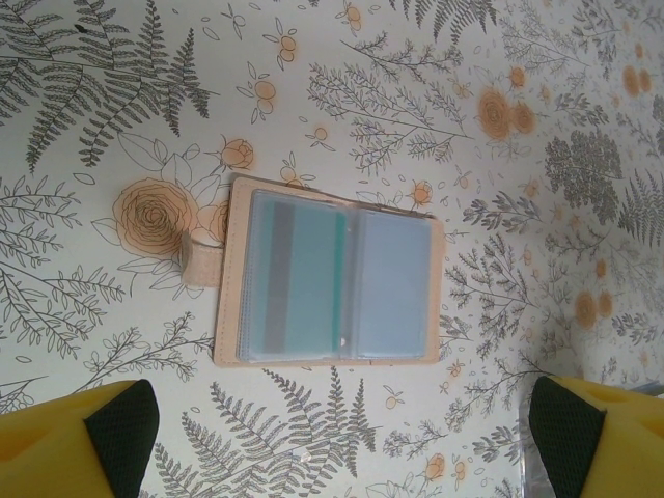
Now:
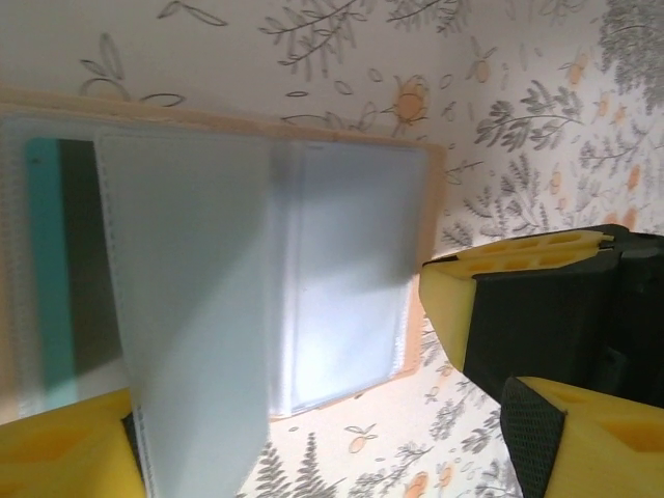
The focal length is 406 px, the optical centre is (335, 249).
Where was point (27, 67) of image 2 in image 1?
[265, 160]
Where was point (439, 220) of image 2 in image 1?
[443, 262]
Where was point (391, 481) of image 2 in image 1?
[415, 449]
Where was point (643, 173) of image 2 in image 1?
[610, 267]
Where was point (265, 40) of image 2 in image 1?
[350, 158]
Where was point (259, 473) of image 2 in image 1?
[330, 393]
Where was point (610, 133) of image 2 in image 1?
[569, 232]
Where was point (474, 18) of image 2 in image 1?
[456, 155]
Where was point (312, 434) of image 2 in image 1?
[362, 379]
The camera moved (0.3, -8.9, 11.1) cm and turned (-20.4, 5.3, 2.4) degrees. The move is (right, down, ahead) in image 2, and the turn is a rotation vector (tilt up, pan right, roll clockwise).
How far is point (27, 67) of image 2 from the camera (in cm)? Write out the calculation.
Match in image 1: (265, 160)
Lens distortion: small
Without the rotation = (265, 160) rotated by (20.4, -5.3, -2.4) degrees = (203, -12)
Disparity in x = 203 - 27 = 176 px
Pixels from centre = 203 - 335 = -132 px
Depth = (focal length · move right - pixels from centre · move ahead) / disparity = (406 · 0.3 - (-132) · 11.1) / 176 = (121.8 - (-1465.2)) / 176 = 1587 / 176 = 9.0 cm
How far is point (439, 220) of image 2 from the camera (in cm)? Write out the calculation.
Match in image 1: (443, 262)
Lens distortion: small
Without the rotation = (443, 262) rotated by (20.4, -5.3, -2.4) degrees = (405, 110)
Disparity in y = 110 - 220 = -110 px
Pixels from centre = 110 - 249 = -139 px
Depth = (focal length · move down - pixels from centre · move ahead) / disparity = (406 · (-8.9) - (-139) · 11.1) / (-110) = (-3613.4 - (-1542.9)) / (-110) = -2070.5 / (-110) = 18.8 cm
